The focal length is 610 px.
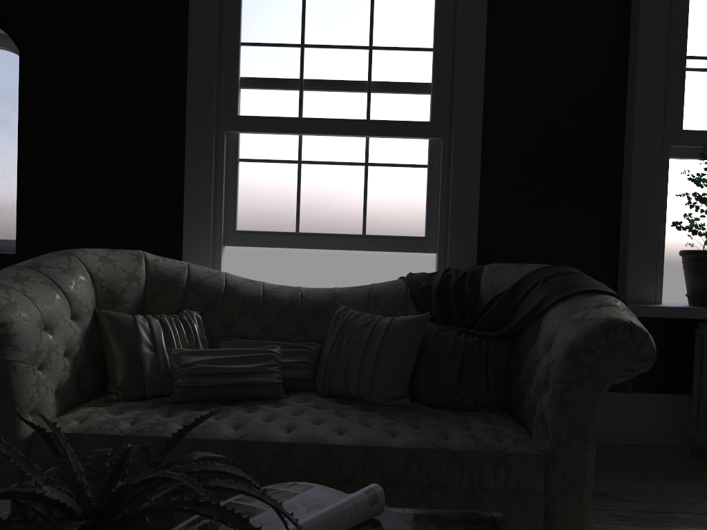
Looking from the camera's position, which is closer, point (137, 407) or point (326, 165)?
point (137, 407)

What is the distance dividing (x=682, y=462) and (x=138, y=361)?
3103 millimetres

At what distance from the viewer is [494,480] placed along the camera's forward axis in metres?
2.31

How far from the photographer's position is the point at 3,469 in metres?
2.35

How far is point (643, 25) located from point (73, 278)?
3567mm

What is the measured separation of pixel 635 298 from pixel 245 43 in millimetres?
2908

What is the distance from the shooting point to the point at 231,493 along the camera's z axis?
234 centimetres

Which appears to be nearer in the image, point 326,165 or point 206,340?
point 206,340

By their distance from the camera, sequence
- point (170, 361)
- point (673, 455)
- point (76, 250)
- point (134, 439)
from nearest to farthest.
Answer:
1. point (134, 439)
2. point (170, 361)
3. point (76, 250)
4. point (673, 455)

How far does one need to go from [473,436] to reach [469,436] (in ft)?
0.05

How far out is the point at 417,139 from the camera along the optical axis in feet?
12.8

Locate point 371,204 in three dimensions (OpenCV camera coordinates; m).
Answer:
(0.11, -0.47, 3.92)

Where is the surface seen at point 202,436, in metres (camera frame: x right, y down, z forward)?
(-0.58, 0.62, 2.37)

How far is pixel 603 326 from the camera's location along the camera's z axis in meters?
2.29

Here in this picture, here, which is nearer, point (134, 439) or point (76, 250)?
point (134, 439)

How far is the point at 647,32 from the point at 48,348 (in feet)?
12.3

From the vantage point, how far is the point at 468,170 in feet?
12.4

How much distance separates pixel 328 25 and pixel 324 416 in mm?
2491

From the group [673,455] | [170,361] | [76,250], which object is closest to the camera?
[170,361]

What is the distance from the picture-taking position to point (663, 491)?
3.12 m

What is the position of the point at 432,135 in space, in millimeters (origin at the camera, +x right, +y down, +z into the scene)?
(493, -884, 3819)

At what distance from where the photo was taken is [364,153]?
12.8 ft

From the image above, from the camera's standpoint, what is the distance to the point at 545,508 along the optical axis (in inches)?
92.0
